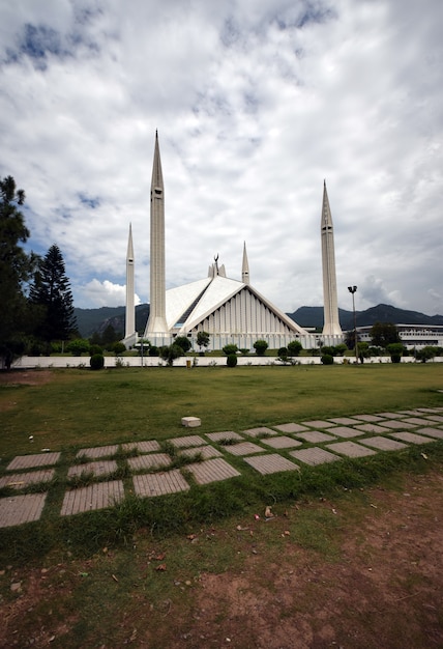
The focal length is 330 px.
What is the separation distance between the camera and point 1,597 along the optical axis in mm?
1488

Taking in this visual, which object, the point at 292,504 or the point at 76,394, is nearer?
the point at 292,504

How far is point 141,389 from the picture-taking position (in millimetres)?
8141

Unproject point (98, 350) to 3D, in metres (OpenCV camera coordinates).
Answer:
(-7.13, 1.53, 18.97)

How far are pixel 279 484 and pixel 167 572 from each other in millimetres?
1114

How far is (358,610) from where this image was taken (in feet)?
4.81

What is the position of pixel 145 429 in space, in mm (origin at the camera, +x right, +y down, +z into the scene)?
(-965, 1333, 4141)

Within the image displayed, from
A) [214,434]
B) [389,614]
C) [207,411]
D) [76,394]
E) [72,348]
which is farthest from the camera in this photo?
[72,348]

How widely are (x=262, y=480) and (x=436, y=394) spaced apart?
6279 millimetres

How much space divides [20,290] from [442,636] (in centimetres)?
1304

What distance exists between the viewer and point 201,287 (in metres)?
49.8

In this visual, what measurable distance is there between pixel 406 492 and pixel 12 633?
264 cm

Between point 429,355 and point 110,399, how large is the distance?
76.1ft

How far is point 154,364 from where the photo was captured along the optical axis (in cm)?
1923

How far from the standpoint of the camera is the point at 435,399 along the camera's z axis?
642cm

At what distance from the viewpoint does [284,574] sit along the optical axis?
1663 mm

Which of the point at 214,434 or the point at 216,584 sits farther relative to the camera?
the point at 214,434

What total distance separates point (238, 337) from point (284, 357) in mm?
16977

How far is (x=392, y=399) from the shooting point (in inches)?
252

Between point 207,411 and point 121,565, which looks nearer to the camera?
point 121,565

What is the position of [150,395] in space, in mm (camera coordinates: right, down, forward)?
(-1552, 1552, 7145)

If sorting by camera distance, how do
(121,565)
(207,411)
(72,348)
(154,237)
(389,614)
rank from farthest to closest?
(154,237) → (72,348) → (207,411) → (121,565) → (389,614)

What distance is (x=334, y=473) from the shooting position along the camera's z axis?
2.72 meters
